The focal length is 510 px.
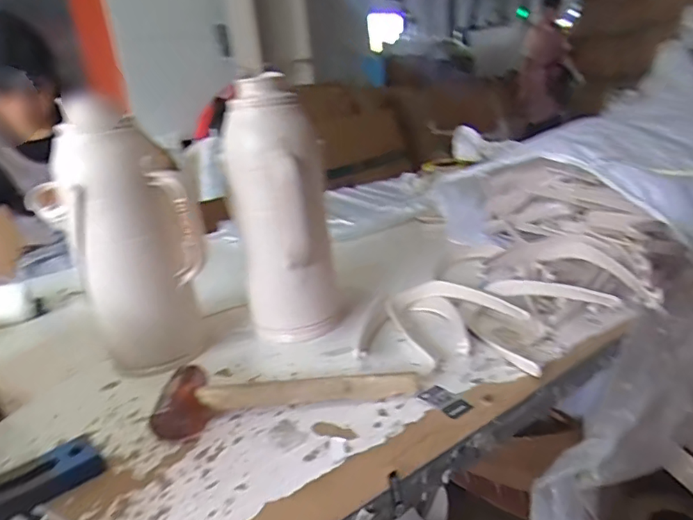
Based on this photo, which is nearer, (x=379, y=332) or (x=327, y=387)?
(x=327, y=387)

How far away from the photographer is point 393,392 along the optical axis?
1.892 feet

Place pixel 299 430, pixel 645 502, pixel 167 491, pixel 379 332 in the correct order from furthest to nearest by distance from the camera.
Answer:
pixel 645 502 > pixel 379 332 > pixel 299 430 > pixel 167 491

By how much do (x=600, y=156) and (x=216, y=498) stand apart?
0.770m

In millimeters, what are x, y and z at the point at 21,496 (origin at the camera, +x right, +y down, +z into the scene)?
(-309, 225, 489)

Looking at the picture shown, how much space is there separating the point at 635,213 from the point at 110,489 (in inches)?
32.95

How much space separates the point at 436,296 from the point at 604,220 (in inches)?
11.73

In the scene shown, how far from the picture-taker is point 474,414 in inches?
21.69

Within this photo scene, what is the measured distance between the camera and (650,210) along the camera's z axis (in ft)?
2.770

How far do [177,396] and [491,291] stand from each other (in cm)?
46.2

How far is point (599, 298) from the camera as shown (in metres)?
0.673

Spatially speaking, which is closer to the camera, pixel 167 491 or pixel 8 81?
pixel 167 491

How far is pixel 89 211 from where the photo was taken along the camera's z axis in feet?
2.059

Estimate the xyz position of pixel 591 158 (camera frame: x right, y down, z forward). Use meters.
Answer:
(0.408, -0.168, 0.854)

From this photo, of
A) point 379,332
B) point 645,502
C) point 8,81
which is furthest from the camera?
point 8,81

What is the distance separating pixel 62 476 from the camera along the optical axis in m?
0.507

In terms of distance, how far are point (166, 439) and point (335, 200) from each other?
1.090 metres

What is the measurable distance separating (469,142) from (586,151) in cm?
110.2

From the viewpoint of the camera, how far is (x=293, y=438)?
538mm

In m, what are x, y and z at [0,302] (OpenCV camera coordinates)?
(-0.631, 0.077, 0.936)

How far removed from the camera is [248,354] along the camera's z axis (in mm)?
738

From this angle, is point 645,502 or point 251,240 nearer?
point 251,240

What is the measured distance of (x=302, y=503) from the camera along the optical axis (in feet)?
1.493
